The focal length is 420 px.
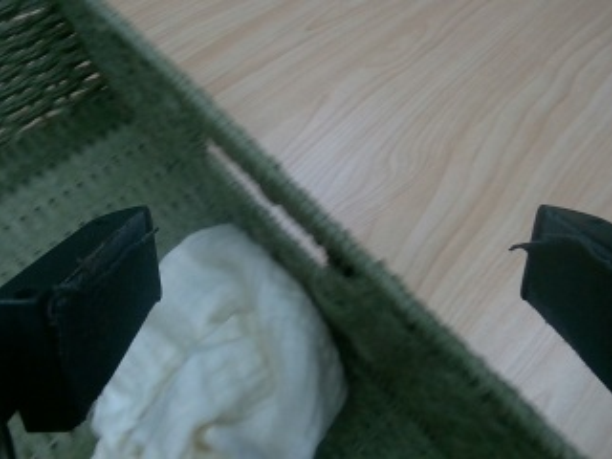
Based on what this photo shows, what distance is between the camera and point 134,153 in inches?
10.93

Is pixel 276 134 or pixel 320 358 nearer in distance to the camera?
pixel 320 358

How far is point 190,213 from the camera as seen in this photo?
25.8 cm

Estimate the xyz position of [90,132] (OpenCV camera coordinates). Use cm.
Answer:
(-14.7, -6.6, 28.5)

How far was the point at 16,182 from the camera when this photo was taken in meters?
0.266

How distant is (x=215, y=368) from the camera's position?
17.4cm

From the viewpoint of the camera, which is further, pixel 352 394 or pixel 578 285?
pixel 352 394

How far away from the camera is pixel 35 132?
28.4 cm

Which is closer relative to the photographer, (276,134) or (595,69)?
(276,134)

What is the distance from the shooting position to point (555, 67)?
33.2cm

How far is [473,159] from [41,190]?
28.7 cm

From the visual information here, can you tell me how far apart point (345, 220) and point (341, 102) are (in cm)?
10.0

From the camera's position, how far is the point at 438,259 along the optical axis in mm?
252

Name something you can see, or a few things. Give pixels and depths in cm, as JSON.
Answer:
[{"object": "white cloth", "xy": [222, 352], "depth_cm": 17.9}, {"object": "wooden table", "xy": [442, 123], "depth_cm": 30.2}]

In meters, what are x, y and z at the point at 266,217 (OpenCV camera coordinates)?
(-0.017, -0.005, 0.180)

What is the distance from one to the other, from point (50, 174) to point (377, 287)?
0.243 metres

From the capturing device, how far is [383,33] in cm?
34.5

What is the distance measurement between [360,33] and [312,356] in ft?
0.907
